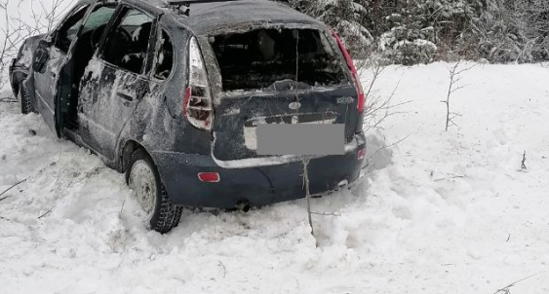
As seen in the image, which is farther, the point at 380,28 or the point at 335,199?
the point at 380,28

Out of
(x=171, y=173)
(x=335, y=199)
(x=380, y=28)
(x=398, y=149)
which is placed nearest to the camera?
(x=171, y=173)

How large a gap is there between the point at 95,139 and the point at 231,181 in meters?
1.73

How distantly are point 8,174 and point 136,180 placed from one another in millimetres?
1516

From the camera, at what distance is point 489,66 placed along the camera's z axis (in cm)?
953

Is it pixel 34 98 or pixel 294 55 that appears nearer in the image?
pixel 294 55

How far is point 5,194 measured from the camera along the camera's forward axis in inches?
199

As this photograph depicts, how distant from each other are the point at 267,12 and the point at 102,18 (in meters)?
2.05

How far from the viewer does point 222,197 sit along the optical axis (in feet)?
13.8

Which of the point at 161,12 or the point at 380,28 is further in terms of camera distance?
the point at 380,28

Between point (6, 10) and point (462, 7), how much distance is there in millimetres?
20250

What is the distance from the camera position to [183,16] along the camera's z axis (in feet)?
14.8

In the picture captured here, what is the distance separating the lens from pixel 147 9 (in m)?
4.82

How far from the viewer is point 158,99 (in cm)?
433

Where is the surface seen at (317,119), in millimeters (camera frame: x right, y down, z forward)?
(320, -208, 4374)

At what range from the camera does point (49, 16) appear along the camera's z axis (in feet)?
29.1

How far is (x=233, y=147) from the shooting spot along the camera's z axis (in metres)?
4.16

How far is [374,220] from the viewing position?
15.0 ft

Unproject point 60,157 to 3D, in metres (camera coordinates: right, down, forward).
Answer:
(-2.05, 0.10, 5.69)

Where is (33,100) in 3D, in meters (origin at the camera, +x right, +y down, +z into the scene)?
(-2.66, -0.51, 6.52)

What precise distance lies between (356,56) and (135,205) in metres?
6.78

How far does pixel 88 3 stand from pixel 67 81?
0.99 m

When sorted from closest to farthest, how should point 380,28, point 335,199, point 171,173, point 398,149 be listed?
point 171,173
point 335,199
point 398,149
point 380,28
